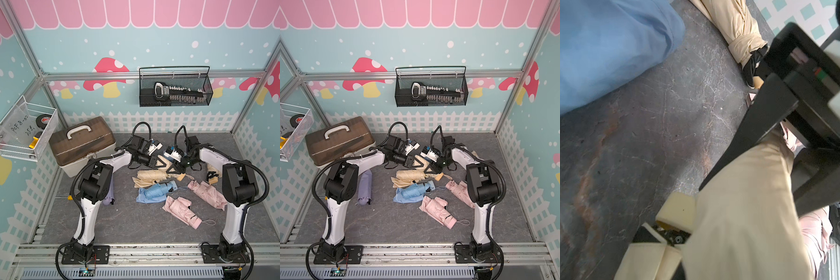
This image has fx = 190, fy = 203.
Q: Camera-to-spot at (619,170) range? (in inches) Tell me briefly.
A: Roughly 6.8 inches from the viewpoint.
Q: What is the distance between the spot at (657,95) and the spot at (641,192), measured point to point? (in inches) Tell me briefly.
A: About 3.5 inches.
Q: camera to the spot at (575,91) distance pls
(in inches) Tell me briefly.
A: About 5.4 inches from the camera.
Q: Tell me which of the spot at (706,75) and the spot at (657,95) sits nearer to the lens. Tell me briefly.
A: The spot at (657,95) is nearer.
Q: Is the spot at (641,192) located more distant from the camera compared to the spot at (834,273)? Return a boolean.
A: False
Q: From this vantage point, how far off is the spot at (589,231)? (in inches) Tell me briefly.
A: Close to 6.0 inches.
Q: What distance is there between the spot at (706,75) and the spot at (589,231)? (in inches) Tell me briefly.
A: Best guess: 7.7 inches.
